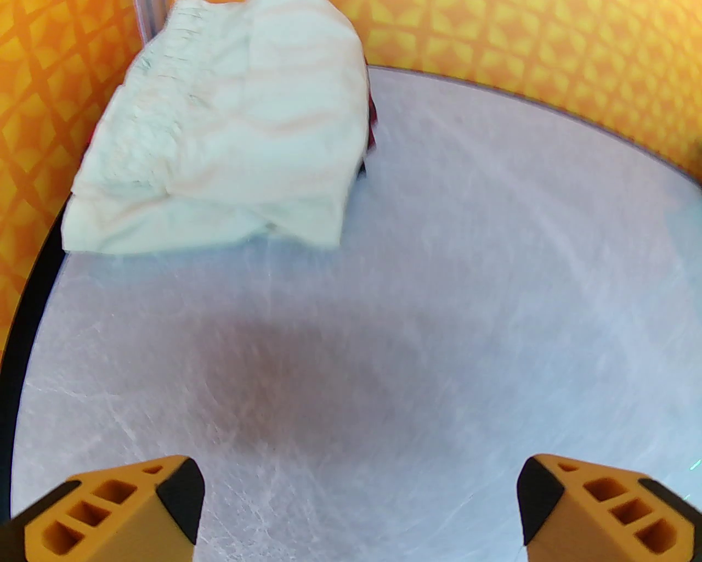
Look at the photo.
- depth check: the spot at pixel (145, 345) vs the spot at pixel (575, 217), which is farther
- the spot at pixel (575, 217)
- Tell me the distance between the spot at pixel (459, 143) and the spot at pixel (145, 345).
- 33.6 centimetres
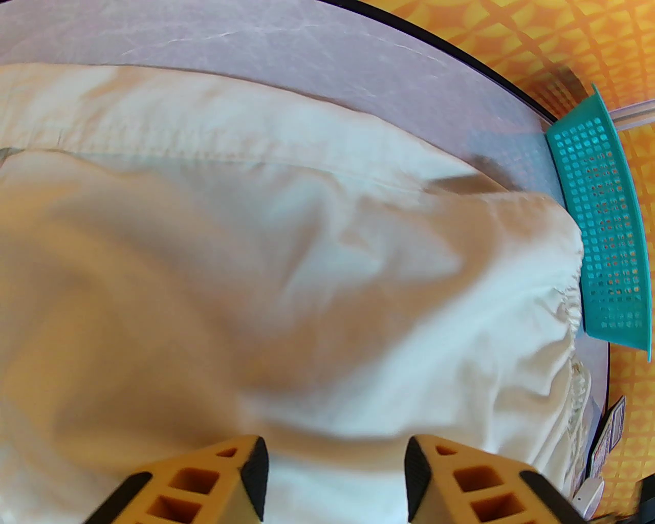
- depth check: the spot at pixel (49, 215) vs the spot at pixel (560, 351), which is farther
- the spot at pixel (560, 351)
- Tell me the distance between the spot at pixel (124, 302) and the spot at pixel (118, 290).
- 0.4 centimetres
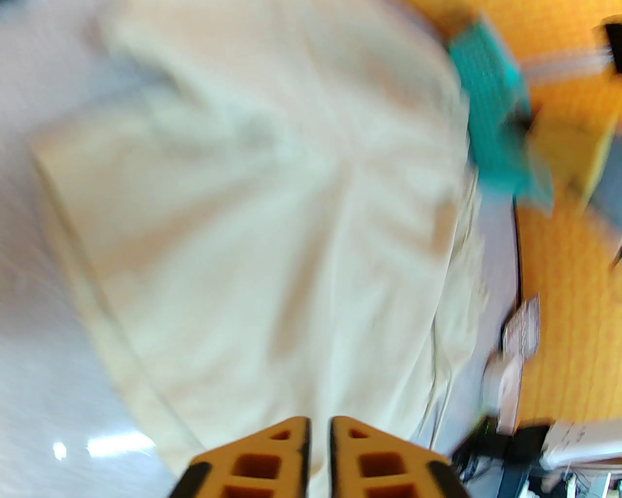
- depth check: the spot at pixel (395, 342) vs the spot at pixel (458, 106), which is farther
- the spot at pixel (458, 106)
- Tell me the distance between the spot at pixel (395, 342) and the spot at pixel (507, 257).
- 39.4 centimetres
